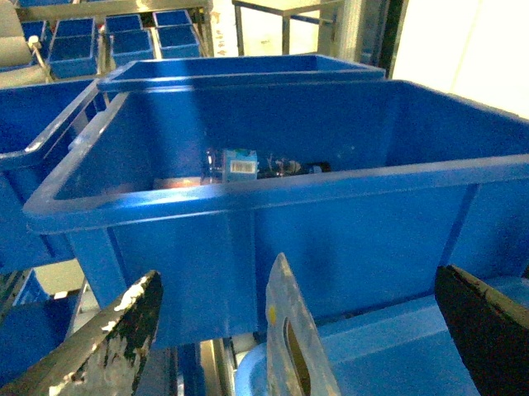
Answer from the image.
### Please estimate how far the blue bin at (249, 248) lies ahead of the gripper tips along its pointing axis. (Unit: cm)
13.4 cm.

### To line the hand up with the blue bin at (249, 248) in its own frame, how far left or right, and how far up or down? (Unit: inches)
Left: 1.0 in / down: 3.6 in.

